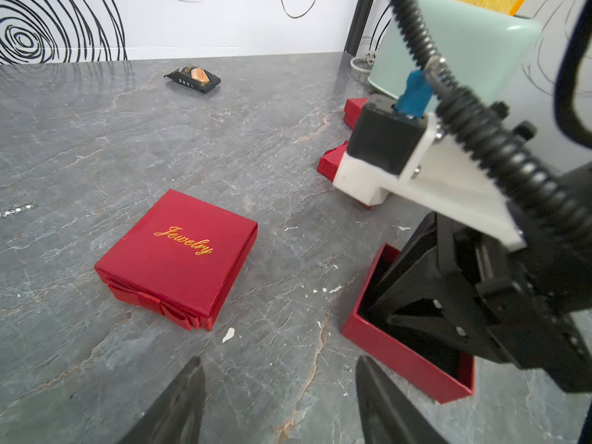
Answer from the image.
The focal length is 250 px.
Input: In terms of depth, which comes first from the camera: the red jewelry box seen at column 387, row 346 or the surface at column 566, row 282?
Output: The surface at column 566, row 282
Input: What's the camera's distance to the surface at column 456, row 301?
Output: 134 millimetres
Input: What depth does the camera see the surface at column 117, row 258 at?
Output: 162 millimetres
Input: Find the distance between the surface at column 30, row 408 and the camera.
Output: 131 millimetres
